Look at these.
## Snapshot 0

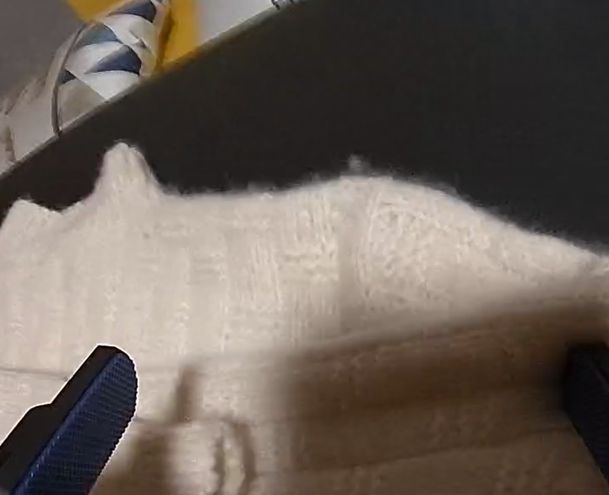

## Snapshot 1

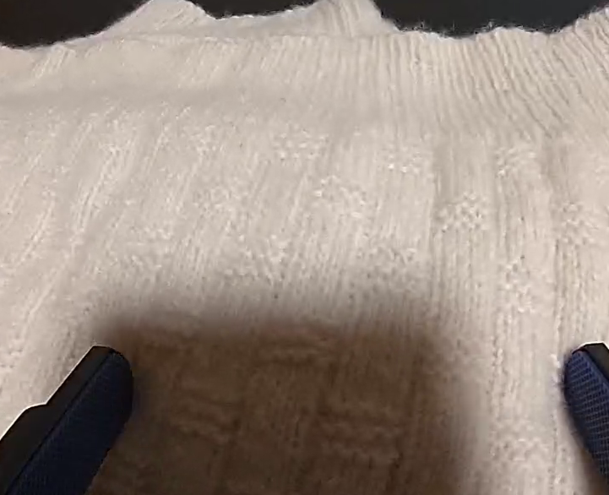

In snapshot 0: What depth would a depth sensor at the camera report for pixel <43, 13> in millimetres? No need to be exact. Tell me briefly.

About 894 mm from the camera.

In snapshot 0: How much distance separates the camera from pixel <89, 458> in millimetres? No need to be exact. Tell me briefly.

Roughly 90 mm from the viewpoint.

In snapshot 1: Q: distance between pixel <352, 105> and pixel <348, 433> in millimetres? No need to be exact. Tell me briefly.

Approximately 105 mm.

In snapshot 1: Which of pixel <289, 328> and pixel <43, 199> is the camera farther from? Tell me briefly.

Looks like pixel <43, 199>.

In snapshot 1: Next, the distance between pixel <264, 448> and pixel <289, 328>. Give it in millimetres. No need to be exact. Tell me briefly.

Straight line: 28 mm.

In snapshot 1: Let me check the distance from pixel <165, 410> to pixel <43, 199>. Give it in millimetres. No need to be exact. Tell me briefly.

Looks like 85 mm.

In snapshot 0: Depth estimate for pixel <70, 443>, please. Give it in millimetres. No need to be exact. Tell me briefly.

Somewhere near 83 mm.

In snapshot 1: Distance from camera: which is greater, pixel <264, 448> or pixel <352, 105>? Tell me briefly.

Pixel <352, 105> is the more distant one.

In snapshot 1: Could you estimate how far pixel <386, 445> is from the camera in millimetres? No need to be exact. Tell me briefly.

Depth: 104 mm.

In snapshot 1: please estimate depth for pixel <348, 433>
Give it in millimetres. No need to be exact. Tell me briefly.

About 104 mm from the camera.

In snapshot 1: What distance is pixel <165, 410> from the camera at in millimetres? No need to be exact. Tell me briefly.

I'd say 114 mm.

